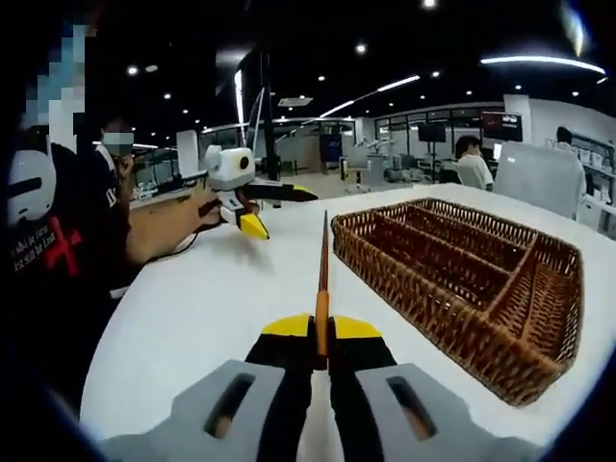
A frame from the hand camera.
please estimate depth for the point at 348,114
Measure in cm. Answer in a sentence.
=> In camera coordinates, the point at 348,114 has a depth of 530.1 centimeters.
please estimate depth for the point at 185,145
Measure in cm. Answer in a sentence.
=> In camera coordinates, the point at 185,145 has a depth of 456.6 centimeters.
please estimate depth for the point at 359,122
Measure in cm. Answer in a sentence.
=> In camera coordinates, the point at 359,122 has a depth of 536.3 centimeters.
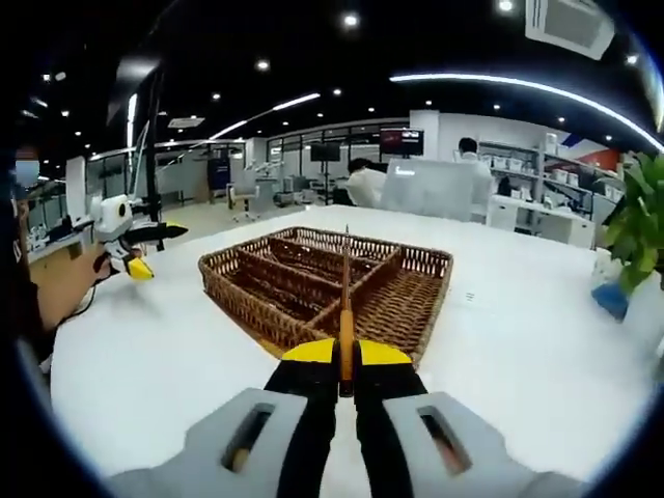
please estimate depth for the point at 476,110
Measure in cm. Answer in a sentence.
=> In camera coordinates, the point at 476,110 has a depth of 361.4 centimeters.
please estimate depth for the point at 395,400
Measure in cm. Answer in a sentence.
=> In camera coordinates, the point at 395,400 has a depth of 5.8 centimeters.
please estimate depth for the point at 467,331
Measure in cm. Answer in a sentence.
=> In camera coordinates, the point at 467,331 has a depth of 22.7 centimeters.
